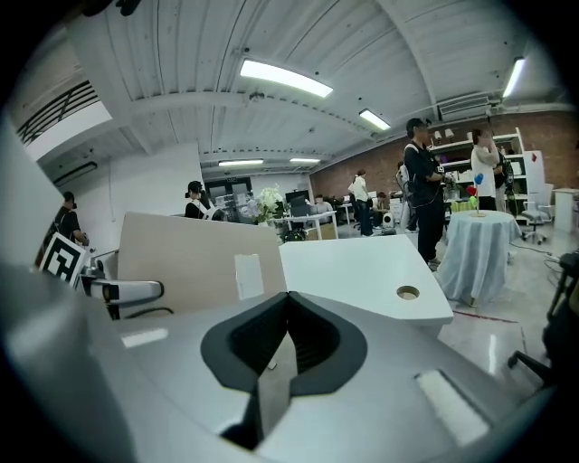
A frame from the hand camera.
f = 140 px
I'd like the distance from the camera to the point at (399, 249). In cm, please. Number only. 49
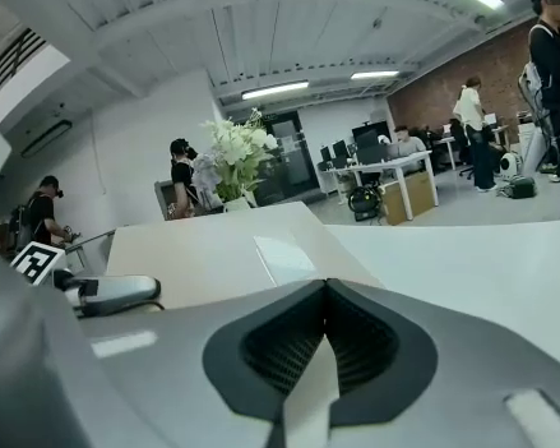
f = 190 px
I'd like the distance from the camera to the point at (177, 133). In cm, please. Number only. 236
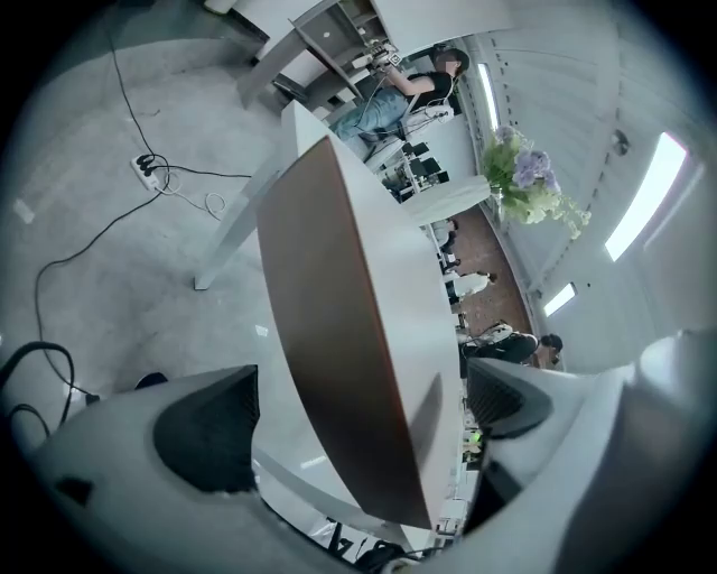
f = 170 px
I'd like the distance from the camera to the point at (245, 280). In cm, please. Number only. 77
